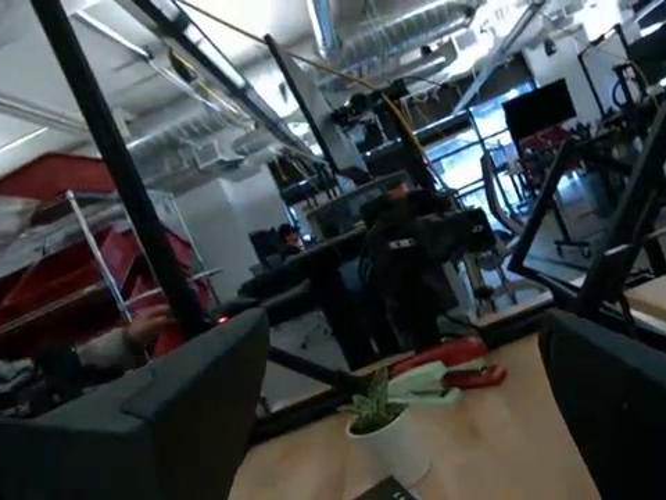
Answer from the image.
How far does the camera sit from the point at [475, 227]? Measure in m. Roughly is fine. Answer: 0.64 metres
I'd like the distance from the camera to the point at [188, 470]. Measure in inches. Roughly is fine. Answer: 3 inches
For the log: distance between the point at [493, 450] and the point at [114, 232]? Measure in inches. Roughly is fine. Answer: 111 inches
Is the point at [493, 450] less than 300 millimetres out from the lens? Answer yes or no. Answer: no
